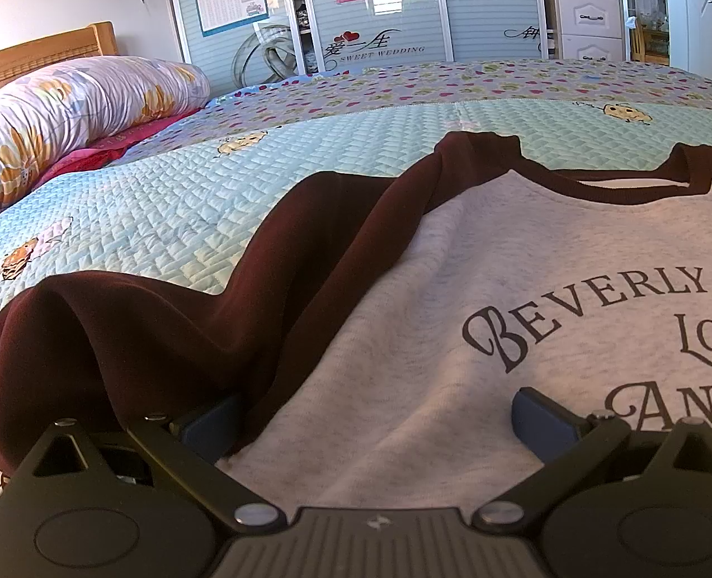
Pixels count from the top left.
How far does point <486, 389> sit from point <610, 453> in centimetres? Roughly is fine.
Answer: 6
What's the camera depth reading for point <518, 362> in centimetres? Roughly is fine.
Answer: 14
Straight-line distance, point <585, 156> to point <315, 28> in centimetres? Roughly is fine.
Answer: 188
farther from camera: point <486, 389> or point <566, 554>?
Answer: point <486, 389>
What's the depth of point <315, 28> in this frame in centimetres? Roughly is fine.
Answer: 174
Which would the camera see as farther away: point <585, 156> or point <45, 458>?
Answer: point <585, 156>
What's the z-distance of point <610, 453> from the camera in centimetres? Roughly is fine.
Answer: 7
